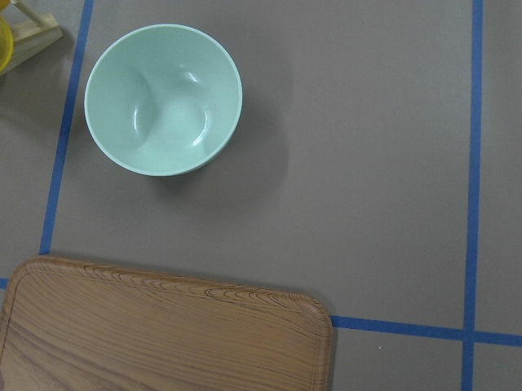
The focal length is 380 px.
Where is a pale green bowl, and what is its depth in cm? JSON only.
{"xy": [164, 93], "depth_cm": 37.2}
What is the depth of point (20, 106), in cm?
38.7
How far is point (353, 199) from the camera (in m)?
0.36
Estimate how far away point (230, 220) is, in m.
0.36
